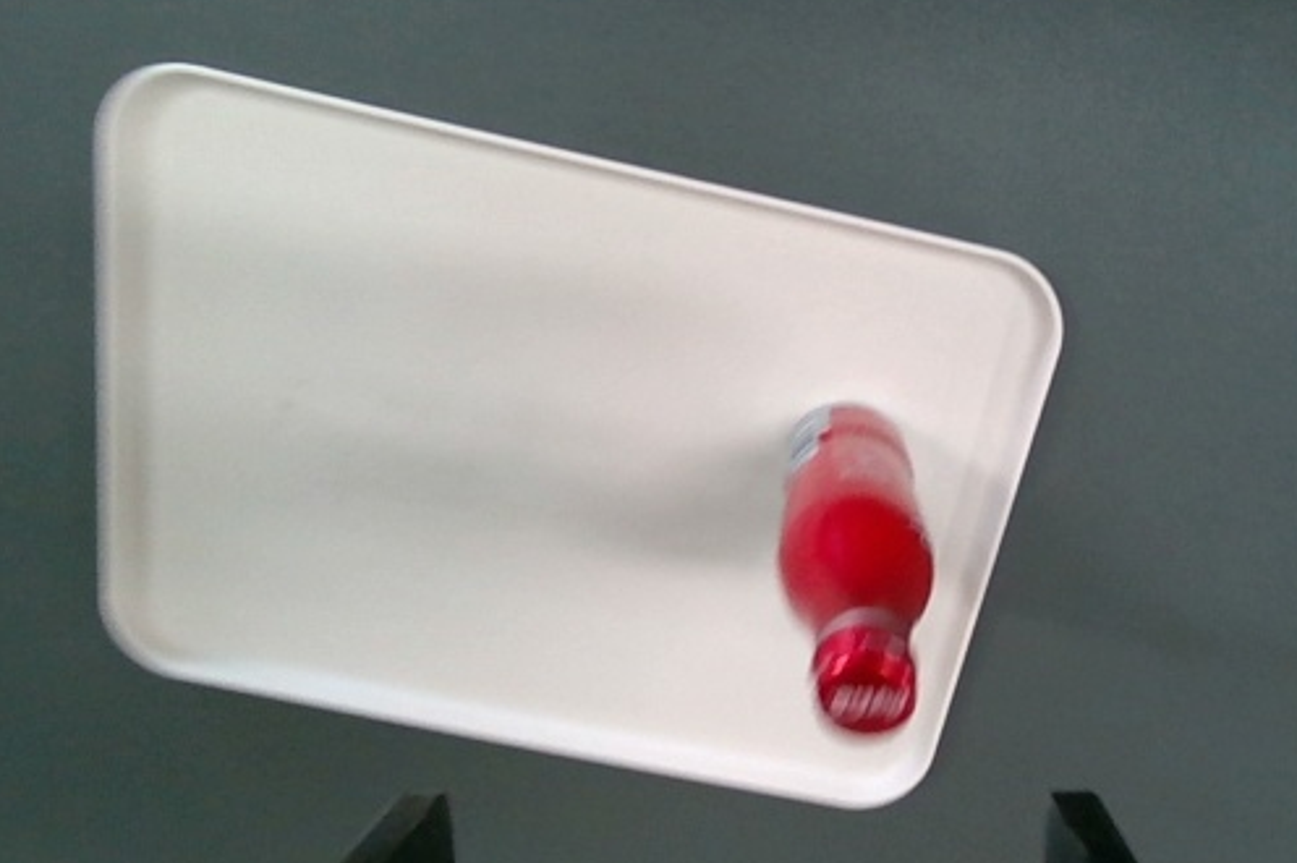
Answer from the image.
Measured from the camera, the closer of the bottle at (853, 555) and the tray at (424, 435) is the bottle.
